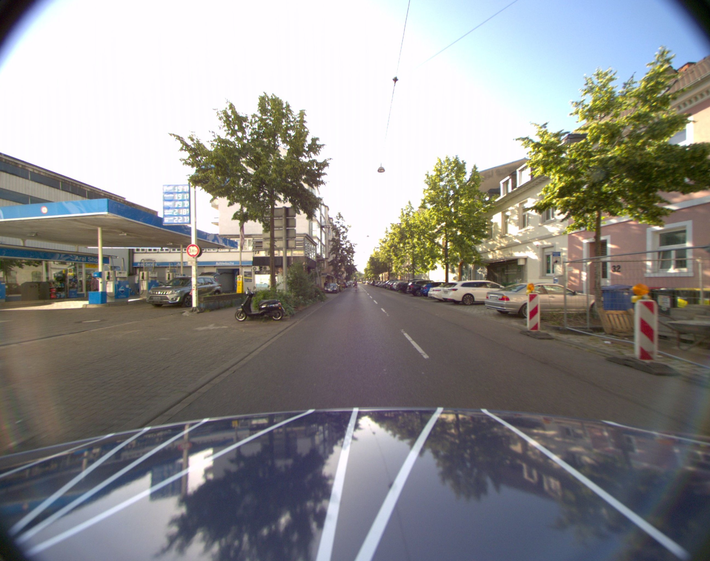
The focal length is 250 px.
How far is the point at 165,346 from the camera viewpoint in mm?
6402

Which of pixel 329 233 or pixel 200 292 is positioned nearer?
pixel 200 292

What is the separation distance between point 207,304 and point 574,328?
14489mm

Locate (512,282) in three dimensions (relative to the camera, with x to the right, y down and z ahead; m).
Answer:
(13.36, -0.08, 21.34)

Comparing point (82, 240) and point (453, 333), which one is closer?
point (453, 333)

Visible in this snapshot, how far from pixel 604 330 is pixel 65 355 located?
43.5ft

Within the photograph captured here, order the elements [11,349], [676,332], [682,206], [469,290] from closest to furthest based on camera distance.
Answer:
[676,332] < [11,349] < [682,206] < [469,290]

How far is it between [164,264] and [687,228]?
136ft

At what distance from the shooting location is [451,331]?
319 inches

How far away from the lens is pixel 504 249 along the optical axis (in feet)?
69.2

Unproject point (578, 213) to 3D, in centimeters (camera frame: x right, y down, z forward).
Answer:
(658, -206, 738)

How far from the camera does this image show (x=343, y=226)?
45.4 m

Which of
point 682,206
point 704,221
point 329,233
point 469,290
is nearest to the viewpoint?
point 704,221

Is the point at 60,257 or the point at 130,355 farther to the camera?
the point at 60,257

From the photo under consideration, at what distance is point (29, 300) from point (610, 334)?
27.2 meters

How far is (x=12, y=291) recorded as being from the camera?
14.7 metres

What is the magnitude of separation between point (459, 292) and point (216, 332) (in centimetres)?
1266

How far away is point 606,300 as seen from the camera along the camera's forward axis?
7.89 m

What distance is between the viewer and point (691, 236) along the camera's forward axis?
30.3 feet

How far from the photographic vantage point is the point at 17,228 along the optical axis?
12059mm

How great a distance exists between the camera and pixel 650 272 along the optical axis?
10583mm

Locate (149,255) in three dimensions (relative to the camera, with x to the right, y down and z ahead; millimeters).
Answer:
(-25404, -3344, 30572)

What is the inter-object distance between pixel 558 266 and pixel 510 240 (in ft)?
20.3
